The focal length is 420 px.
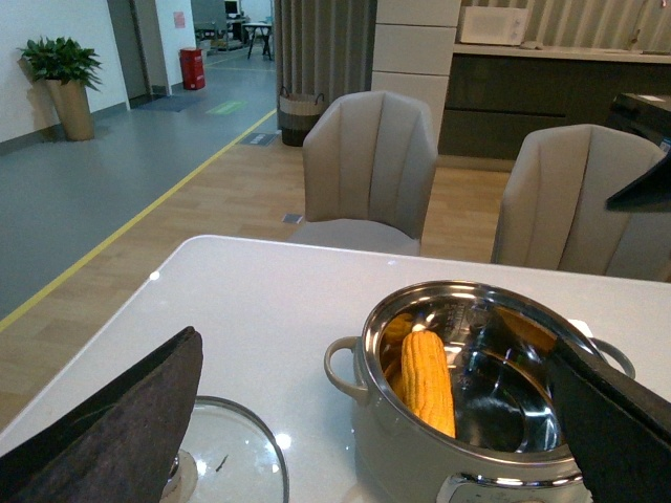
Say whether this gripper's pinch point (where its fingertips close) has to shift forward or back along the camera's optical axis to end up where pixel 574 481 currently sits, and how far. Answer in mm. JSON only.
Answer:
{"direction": "forward", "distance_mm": 202}

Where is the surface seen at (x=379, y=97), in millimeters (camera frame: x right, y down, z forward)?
(144, -525, 1373)

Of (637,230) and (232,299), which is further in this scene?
(637,230)

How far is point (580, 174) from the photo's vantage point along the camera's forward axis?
3.717 ft

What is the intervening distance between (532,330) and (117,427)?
46.3 centimetres

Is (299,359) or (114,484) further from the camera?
(299,359)

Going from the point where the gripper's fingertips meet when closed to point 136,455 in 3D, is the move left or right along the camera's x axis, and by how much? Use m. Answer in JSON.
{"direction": "left", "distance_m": 0.044}

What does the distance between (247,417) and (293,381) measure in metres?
0.08

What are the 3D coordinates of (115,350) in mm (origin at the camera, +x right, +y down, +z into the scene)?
(-308, 130, 584)

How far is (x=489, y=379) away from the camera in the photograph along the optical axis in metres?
0.48

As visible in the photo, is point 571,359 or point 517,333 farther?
point 517,333

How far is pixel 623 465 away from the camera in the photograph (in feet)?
0.25

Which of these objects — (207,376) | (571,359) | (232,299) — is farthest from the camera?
(232,299)

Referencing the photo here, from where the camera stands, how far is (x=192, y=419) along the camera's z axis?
487 mm

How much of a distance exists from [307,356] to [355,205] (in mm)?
1014

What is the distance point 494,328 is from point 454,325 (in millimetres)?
45

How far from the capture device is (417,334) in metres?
0.48

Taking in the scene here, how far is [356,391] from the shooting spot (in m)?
0.38

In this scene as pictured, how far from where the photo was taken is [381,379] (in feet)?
1.22

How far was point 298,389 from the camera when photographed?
0.54 m

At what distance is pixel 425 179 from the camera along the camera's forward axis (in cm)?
133.3

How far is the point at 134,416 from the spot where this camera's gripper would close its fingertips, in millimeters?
53

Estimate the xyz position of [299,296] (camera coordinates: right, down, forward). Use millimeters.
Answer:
(-61, 65, 713)

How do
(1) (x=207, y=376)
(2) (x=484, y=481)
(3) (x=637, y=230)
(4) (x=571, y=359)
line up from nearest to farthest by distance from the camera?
1. (4) (x=571, y=359)
2. (2) (x=484, y=481)
3. (1) (x=207, y=376)
4. (3) (x=637, y=230)

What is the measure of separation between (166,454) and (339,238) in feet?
4.61

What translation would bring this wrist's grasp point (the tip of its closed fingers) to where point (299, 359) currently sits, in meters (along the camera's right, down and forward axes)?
(-0.059, 0.121, 0.480)

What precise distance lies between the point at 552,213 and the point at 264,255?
82.5 cm
